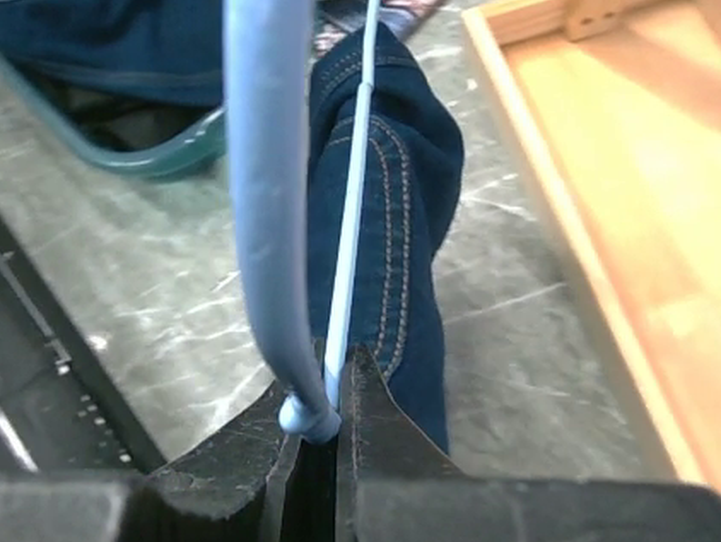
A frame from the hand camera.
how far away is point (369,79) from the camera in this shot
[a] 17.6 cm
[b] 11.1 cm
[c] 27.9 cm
[c] 27.9 cm
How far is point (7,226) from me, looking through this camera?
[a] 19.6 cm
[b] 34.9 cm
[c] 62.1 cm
[c] 62.1 cm
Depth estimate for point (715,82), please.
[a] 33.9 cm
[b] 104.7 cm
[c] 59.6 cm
[c] 59.6 cm
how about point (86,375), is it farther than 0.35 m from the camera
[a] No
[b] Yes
[b] Yes
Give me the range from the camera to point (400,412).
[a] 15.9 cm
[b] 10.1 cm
[b] 10.1 cm
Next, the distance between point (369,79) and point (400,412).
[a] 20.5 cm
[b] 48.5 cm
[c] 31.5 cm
[a] 20.5 cm
